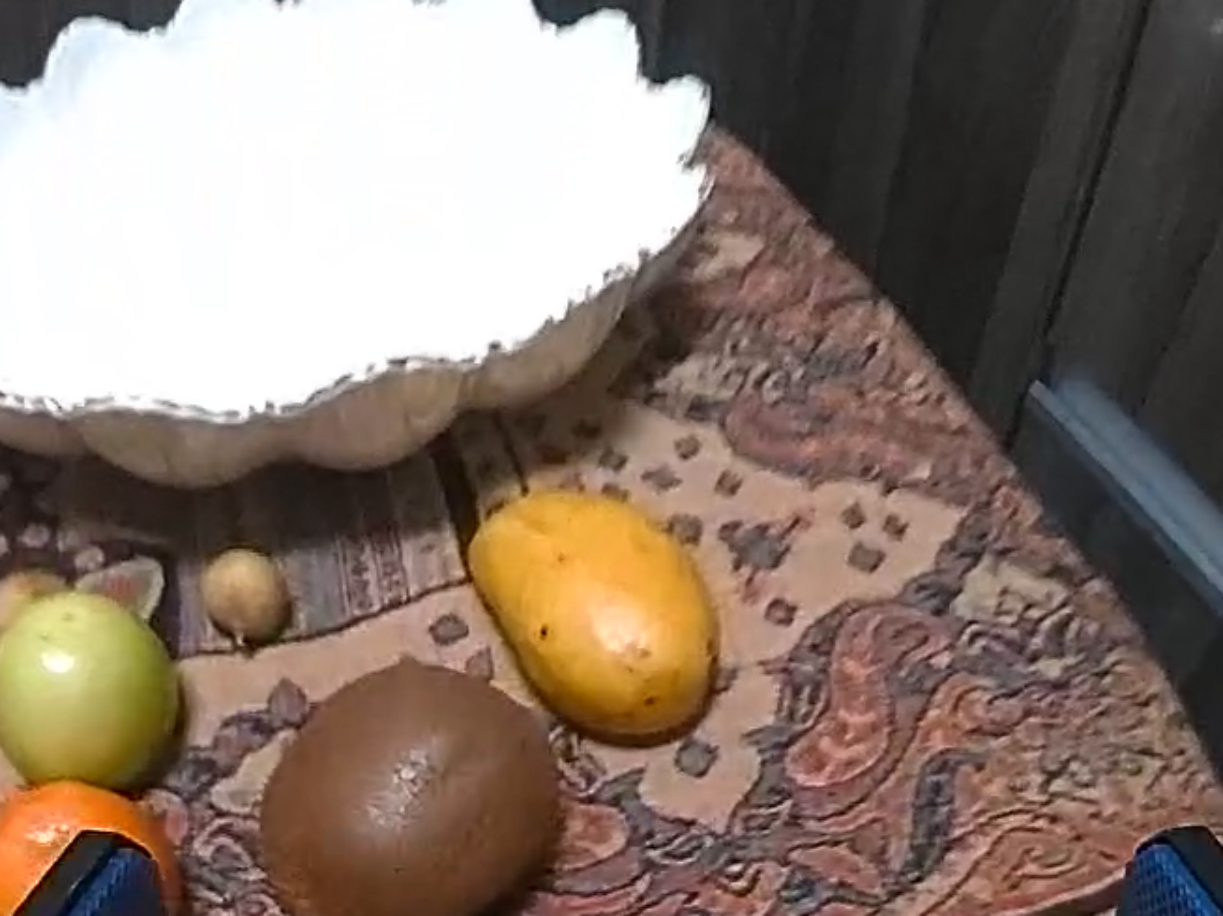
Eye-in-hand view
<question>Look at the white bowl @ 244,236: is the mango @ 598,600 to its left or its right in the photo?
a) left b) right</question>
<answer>b)</answer>
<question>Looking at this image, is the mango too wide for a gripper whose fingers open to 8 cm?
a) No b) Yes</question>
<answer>a)</answer>
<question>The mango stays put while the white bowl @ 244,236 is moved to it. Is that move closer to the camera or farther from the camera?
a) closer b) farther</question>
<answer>a)</answer>
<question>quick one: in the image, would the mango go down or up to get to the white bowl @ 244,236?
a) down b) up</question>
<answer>b)</answer>
